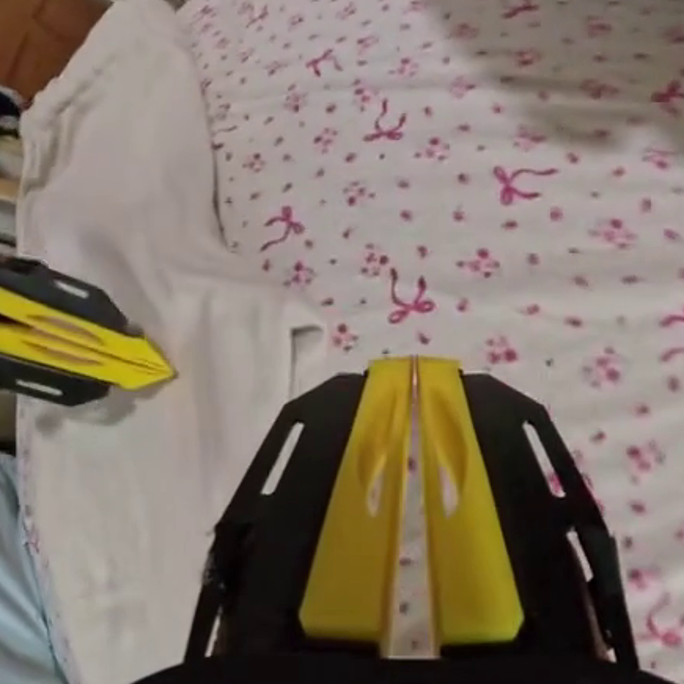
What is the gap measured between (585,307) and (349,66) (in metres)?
0.212

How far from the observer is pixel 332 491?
0.079m

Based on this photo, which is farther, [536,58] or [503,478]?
[536,58]

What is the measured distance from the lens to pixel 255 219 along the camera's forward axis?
0.871 feet

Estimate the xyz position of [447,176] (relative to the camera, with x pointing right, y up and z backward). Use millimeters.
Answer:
(52, 86, -212)

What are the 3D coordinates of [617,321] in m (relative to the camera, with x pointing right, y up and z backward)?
(0.118, 0.010, -0.164)

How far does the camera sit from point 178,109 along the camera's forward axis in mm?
322

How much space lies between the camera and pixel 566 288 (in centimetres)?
17.6

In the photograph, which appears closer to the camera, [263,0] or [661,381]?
[661,381]

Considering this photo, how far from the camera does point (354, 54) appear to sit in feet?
0.845

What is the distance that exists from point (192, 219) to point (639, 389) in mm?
280

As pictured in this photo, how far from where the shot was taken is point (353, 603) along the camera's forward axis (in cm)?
6.0

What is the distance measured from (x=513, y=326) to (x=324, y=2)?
0.290 m

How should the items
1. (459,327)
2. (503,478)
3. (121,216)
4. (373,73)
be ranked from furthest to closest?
(121,216), (373,73), (459,327), (503,478)

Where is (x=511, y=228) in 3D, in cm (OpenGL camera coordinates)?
(7.9, 5.5, -19.3)

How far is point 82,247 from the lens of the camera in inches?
12.90

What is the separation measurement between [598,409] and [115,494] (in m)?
0.298

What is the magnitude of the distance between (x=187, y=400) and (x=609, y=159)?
26.0cm

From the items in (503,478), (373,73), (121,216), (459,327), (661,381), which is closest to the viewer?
(503,478)

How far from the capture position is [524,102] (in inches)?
7.85

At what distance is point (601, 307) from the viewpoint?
0.551 ft

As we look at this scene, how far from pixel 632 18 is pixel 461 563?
291 mm

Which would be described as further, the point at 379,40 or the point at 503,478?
the point at 379,40
